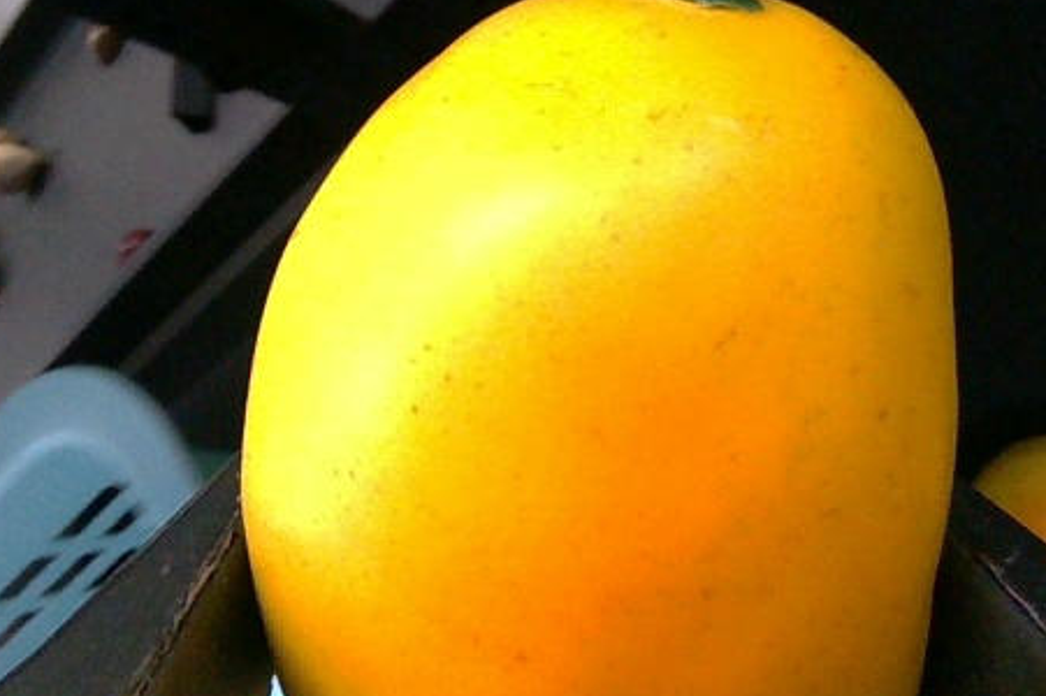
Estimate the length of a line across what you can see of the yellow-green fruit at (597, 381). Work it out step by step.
Real span ~ 5.6 cm
Edges: (251, 381), (954, 381)
Span in the image = 954 - 251 = 703 px
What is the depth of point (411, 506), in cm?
6.5
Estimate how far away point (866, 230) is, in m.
0.066
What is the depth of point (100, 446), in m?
0.200
